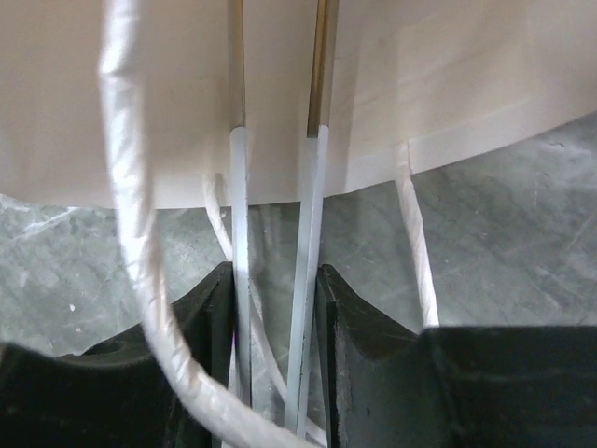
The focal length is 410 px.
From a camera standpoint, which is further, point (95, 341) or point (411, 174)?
point (95, 341)

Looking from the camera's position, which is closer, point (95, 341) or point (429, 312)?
point (429, 312)

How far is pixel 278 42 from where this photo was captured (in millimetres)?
145

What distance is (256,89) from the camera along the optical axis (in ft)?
0.497

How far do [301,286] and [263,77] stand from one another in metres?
0.079

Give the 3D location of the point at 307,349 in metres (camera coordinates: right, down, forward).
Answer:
(0.003, 0.047, 0.153)

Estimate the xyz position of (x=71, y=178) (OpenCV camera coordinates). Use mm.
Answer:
(-83, -17, 145)

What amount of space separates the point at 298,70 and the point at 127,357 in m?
0.115

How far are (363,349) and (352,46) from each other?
10.9 centimetres

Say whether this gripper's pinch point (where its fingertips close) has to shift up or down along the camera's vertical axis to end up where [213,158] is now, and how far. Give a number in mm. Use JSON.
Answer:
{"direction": "up", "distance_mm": 44}

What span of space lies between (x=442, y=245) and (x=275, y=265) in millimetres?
63

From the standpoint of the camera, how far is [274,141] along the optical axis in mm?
156

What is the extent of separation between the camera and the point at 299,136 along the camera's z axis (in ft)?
0.503

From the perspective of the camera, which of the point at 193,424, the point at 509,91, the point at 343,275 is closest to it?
the point at 193,424

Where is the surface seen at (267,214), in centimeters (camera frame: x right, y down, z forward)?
(-1.3, -0.4, 16.2)

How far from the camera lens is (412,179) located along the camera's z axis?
0.147 metres

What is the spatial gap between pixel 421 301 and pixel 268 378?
0.066 metres

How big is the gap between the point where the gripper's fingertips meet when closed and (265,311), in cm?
2.1

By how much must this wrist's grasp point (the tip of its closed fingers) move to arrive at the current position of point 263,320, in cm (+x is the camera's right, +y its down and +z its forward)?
(-0.6, 2.0, 1.2)

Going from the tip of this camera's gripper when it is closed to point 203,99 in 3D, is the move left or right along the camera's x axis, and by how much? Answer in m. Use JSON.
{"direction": "left", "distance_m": 0.029}

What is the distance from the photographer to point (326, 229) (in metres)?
0.155

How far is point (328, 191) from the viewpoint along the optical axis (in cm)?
15.5

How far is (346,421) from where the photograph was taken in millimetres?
75

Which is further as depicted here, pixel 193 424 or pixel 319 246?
pixel 319 246

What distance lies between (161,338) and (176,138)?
0.340 ft

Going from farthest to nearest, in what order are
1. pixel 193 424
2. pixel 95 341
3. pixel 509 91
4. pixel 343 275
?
pixel 95 341
pixel 343 275
pixel 509 91
pixel 193 424

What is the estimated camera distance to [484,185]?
140mm
